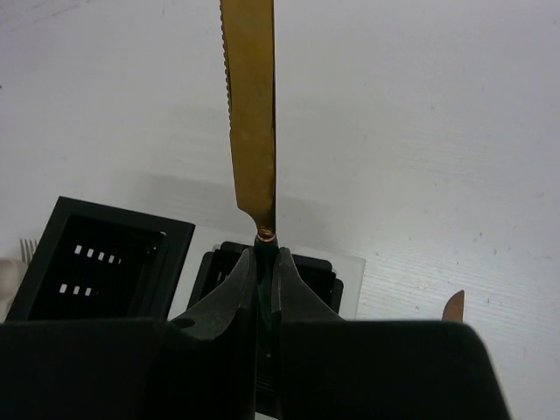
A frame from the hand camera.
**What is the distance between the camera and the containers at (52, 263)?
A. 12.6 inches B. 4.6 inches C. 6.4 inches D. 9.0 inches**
D. 9.0 inches

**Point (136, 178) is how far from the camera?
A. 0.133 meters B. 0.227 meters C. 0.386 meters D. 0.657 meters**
C. 0.386 meters

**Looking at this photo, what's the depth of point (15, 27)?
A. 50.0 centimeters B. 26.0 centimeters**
A. 50.0 centimeters

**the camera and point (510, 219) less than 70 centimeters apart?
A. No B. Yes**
B. Yes

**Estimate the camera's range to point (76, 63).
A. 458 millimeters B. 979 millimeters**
A. 458 millimeters

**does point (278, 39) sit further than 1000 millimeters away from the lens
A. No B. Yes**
A. No

